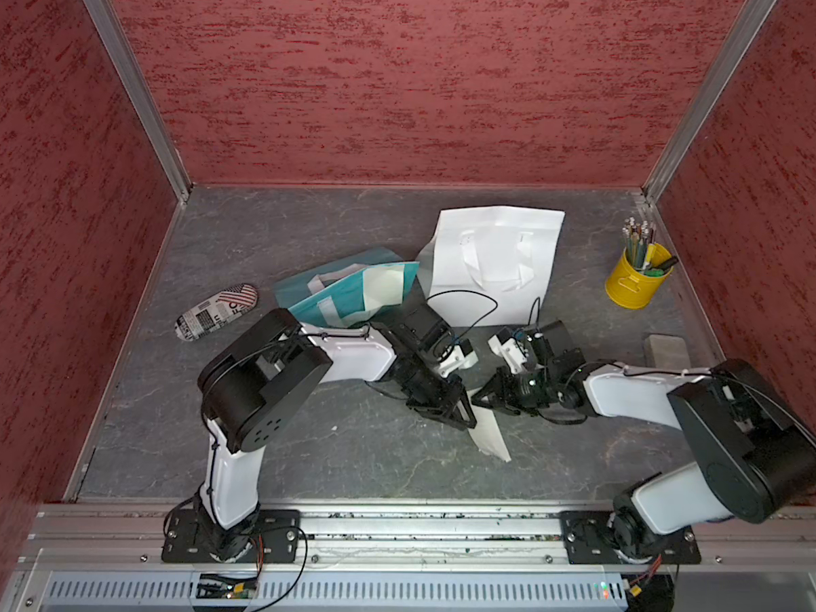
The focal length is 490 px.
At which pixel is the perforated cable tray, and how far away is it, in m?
(58, 590), 0.715 m
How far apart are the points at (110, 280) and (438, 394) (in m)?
0.670
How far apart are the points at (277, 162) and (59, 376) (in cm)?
63.6
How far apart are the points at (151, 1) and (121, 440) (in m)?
0.786
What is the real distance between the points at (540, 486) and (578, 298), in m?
0.395
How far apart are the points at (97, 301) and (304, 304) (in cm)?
44.7
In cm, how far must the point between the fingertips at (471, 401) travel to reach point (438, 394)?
12.5
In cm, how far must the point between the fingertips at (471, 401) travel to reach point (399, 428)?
13.8
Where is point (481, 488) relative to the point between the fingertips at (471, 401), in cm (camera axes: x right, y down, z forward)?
0.4, 11.4, -8.4
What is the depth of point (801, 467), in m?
0.451
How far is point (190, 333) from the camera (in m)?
0.951
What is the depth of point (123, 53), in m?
0.959
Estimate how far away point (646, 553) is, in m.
0.690
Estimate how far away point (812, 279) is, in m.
0.797
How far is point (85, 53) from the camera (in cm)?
88.8
